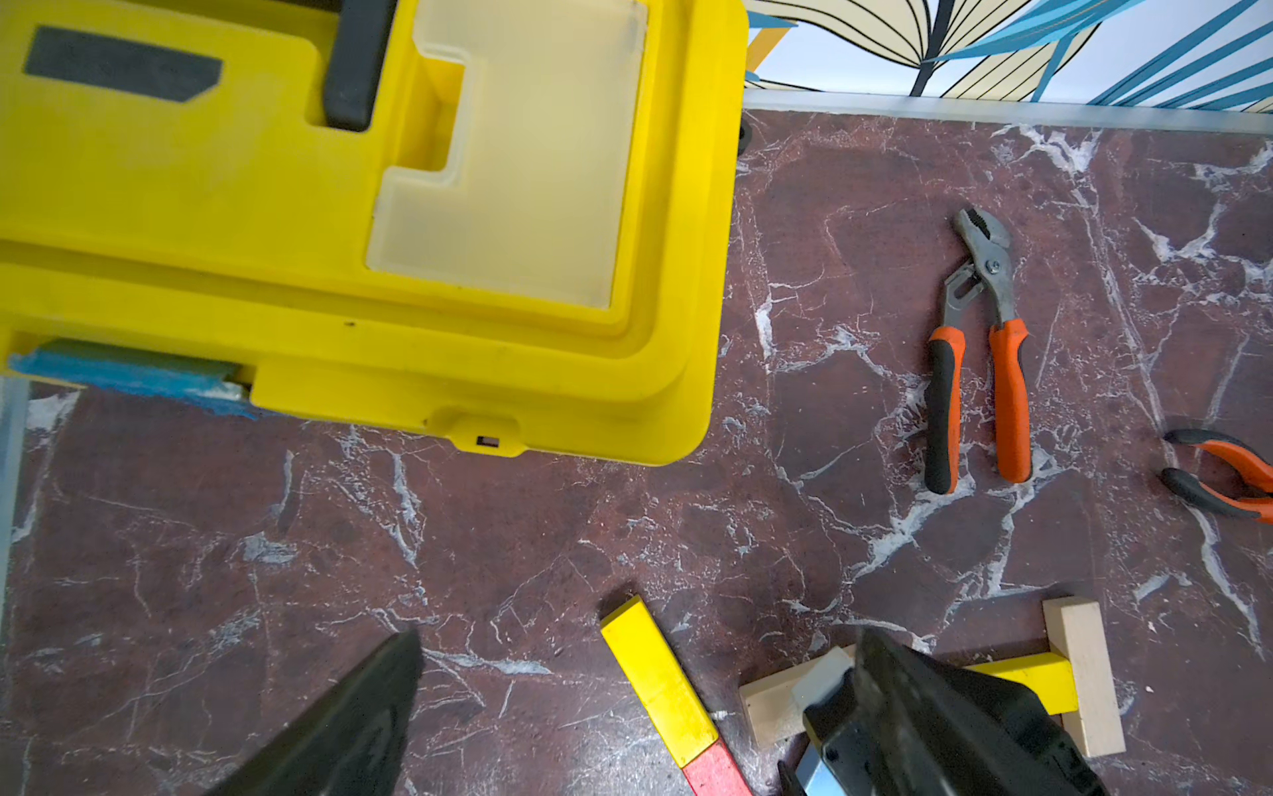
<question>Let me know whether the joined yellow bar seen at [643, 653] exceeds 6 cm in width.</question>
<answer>No.</answer>
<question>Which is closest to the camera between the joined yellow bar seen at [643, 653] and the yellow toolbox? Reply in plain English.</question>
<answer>The yellow toolbox is closest.</answer>
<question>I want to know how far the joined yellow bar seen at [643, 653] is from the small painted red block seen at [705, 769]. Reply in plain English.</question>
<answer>Straight line: 7.3 cm.</answer>
